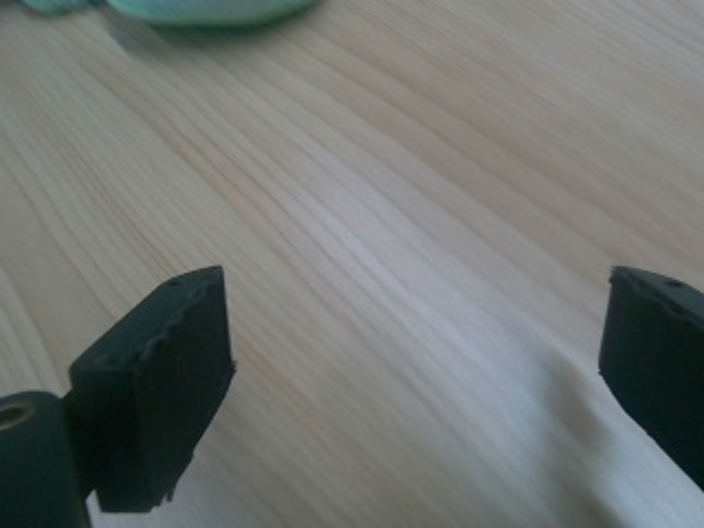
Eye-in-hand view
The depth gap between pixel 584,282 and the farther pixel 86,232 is 3 centimeters.
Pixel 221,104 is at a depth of 18 centimeters.
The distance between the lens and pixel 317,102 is 17 centimeters.
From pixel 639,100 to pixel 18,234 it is 21 centimeters.
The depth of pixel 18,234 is 16 centimeters.
